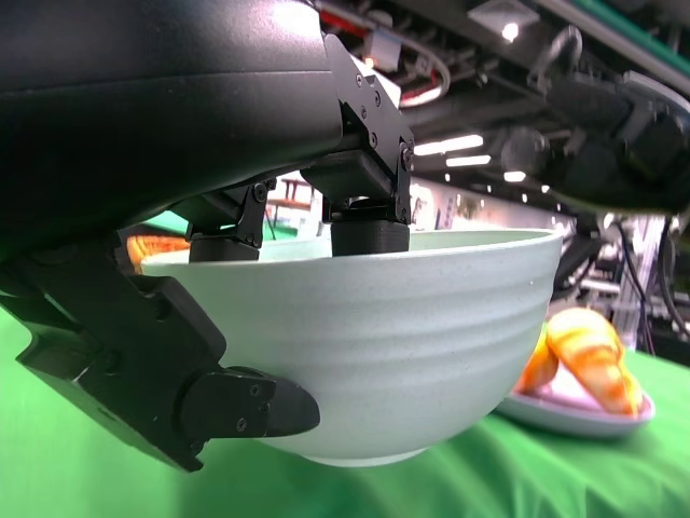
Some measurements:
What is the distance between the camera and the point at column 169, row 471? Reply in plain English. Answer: The range from the camera to the point at column 169, row 471 is 21.4 cm.
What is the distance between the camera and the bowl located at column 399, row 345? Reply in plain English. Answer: The range from the camera to the bowl located at column 399, row 345 is 10.7 cm.
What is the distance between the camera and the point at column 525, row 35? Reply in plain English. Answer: The range from the camera to the point at column 525, row 35 is 429.3 cm.
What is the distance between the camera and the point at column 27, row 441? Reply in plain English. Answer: The range from the camera to the point at column 27, row 441 is 21.8 cm.
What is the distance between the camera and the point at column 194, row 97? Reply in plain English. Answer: The range from the camera to the point at column 194, row 97 is 5.3 cm.
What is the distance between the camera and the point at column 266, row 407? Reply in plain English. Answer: The range from the camera to the point at column 266, row 407 is 9.0 cm.
